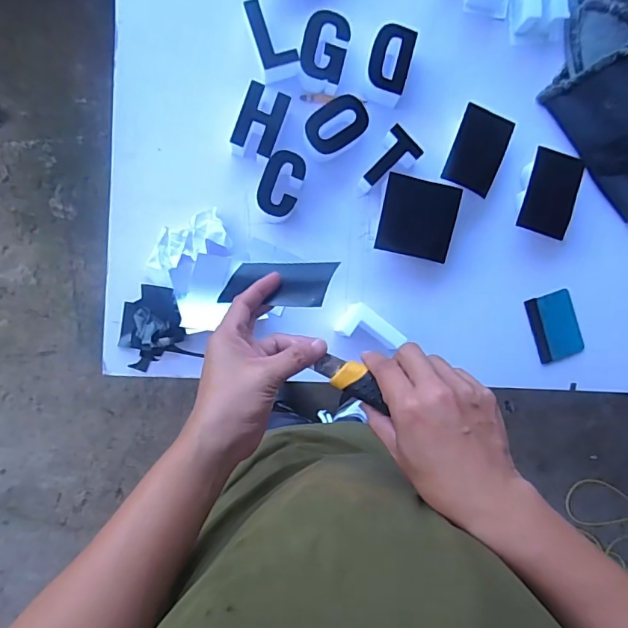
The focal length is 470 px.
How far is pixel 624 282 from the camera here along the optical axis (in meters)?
0.709

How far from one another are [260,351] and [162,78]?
428mm

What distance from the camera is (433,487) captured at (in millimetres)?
335

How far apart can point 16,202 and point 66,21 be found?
0.475m

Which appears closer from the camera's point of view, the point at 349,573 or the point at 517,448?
the point at 349,573

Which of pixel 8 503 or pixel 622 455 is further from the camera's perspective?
pixel 622 455

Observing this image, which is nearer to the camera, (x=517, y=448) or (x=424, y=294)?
(x=424, y=294)

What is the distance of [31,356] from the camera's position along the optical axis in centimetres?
130.0

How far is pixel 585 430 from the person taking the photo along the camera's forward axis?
1.438 metres

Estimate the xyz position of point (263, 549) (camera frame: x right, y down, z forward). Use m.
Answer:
(-0.033, 0.154, 0.300)

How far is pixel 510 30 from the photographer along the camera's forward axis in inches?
27.28

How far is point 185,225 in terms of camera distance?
64.0 cm

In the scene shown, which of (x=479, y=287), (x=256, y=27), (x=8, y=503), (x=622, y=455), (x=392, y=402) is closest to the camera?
(x=392, y=402)

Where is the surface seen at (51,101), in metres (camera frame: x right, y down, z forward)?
(-0.692, -0.557, 1.298)

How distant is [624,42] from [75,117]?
1.230 m

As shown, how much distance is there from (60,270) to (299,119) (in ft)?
3.134

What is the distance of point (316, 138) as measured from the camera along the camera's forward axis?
62.7 centimetres

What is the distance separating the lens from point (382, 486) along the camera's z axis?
36.9 cm

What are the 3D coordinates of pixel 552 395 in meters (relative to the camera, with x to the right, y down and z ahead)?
(0.708, 0.245, 1.394)

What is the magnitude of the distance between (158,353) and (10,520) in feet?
3.438

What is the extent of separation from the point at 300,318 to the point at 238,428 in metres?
0.307

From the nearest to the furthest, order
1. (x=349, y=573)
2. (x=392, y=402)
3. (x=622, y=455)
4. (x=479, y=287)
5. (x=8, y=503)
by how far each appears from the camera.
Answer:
1. (x=349, y=573)
2. (x=392, y=402)
3. (x=479, y=287)
4. (x=8, y=503)
5. (x=622, y=455)

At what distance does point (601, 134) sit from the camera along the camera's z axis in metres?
0.684
